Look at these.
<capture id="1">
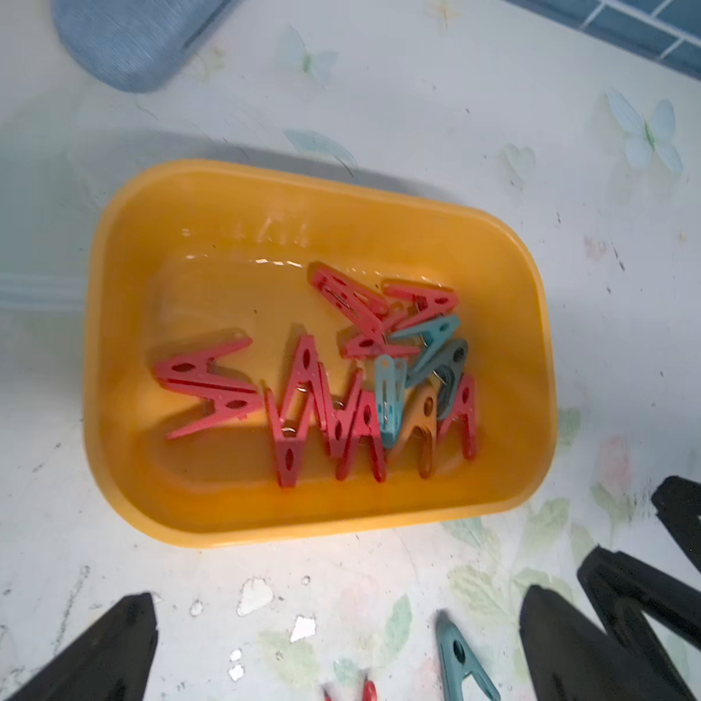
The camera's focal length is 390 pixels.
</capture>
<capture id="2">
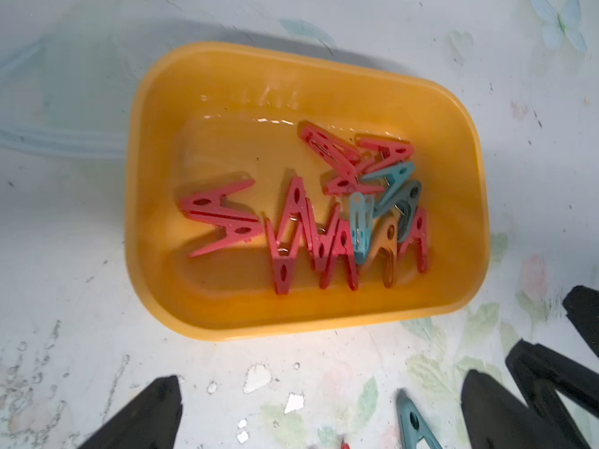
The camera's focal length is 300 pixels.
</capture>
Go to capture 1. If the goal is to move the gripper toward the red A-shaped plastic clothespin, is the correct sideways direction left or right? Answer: Left
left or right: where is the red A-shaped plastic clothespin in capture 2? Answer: Left
